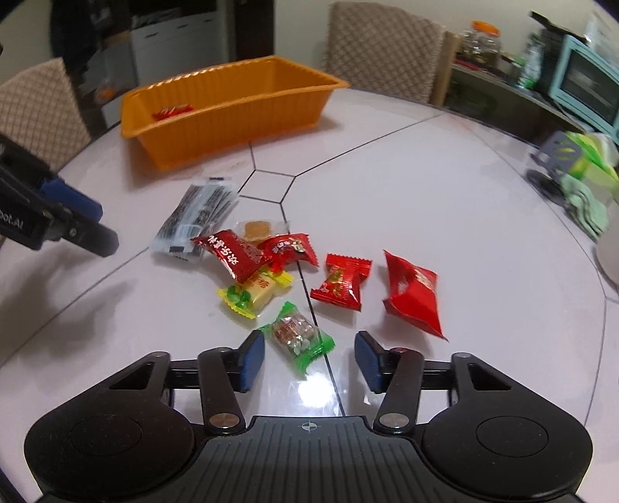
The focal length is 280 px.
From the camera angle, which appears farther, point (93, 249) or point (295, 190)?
point (295, 190)

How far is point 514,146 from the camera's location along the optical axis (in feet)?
1.335

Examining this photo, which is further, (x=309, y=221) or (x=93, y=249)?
(x=309, y=221)

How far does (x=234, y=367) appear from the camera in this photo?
0.093 meters

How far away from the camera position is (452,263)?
0.734ft

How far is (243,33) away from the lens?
2.205 metres

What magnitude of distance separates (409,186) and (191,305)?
0.787ft

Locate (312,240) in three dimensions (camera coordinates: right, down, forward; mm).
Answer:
(3, -22, 231)

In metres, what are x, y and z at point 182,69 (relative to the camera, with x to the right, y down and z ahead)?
(-1.131, -1.765, 1.956)

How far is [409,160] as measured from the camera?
1.048 feet

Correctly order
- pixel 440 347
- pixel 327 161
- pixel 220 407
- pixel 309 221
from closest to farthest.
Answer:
pixel 220 407 < pixel 440 347 < pixel 309 221 < pixel 327 161

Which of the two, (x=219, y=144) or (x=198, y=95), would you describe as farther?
(x=198, y=95)

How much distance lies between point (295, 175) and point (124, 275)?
0.618ft

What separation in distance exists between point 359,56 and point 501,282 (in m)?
1.025

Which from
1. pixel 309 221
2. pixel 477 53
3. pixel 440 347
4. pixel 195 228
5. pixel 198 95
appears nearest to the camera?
pixel 440 347

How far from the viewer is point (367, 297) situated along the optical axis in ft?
0.660

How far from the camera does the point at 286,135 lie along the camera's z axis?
341mm

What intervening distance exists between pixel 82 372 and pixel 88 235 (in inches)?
3.91

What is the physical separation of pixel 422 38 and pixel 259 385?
3.730 feet

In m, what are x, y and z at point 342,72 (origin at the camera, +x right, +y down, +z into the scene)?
(0.130, -0.744, 0.918)

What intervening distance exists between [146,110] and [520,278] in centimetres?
53.0

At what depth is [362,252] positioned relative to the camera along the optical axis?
0.743 ft

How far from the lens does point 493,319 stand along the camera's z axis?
0.628ft
